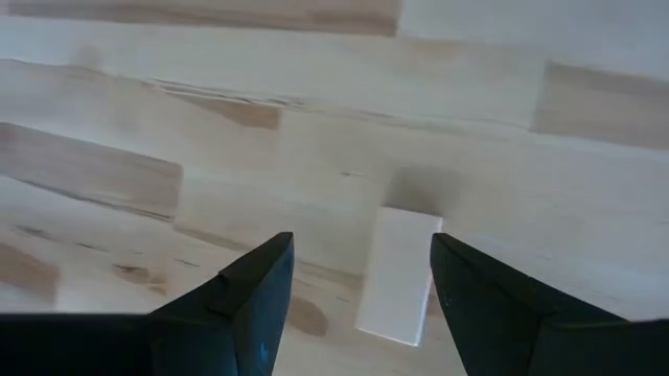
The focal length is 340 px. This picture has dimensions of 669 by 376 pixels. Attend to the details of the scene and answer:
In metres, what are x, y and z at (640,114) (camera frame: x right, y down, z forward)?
(0.124, -0.031, 0.137)

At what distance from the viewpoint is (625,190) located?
0.138 metres

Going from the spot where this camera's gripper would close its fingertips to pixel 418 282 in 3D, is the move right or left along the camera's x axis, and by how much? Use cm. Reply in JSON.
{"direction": "right", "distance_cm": 2.7}

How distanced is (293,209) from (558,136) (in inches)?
5.26

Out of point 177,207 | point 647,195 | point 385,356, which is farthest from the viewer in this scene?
point 177,207

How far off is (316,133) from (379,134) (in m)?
0.036

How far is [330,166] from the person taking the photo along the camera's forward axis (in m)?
0.183

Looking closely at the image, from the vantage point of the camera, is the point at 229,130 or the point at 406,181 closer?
the point at 406,181

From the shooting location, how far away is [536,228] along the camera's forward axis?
14.9cm

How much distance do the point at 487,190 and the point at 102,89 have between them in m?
0.268

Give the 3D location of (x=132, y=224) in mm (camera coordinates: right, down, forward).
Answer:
(-142, 23, 234)

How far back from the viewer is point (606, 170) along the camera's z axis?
0.461ft

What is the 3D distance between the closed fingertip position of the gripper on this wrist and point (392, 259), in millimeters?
52

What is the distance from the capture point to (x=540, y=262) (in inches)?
5.85

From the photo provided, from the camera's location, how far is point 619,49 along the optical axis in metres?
0.139

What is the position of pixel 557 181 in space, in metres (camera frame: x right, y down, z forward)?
(0.096, -0.004, 0.147)

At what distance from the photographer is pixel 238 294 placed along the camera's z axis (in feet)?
0.215

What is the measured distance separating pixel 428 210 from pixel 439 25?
0.090 metres

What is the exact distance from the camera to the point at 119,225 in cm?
23.9

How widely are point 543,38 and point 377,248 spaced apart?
120mm

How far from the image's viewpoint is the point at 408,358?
0.168 m

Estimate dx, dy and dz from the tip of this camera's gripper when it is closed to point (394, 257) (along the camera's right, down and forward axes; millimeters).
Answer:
(17, 12, 48)

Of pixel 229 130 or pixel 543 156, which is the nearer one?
pixel 543 156

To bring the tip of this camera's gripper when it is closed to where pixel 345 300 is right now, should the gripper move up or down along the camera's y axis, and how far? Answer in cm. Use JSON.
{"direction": "down", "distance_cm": 3.9}

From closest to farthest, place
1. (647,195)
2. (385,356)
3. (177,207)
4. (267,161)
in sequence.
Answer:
(647,195) → (385,356) → (267,161) → (177,207)

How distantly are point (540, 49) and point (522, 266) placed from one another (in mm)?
97

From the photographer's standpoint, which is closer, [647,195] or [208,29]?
[647,195]
